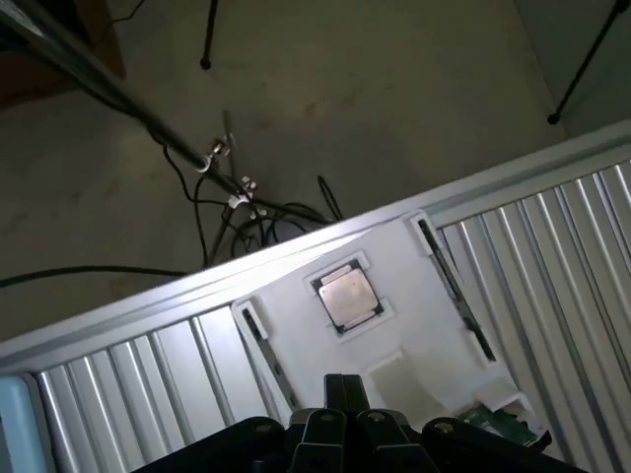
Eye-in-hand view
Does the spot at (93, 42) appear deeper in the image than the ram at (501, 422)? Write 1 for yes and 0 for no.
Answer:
1
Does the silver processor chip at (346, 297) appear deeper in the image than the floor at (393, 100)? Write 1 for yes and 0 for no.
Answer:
0
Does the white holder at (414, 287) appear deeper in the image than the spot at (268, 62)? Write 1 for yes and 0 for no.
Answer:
0
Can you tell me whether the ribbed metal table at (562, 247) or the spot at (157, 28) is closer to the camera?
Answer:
the ribbed metal table at (562, 247)
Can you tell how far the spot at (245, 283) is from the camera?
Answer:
approximately 351 mm
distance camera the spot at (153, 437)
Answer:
approximately 341 mm
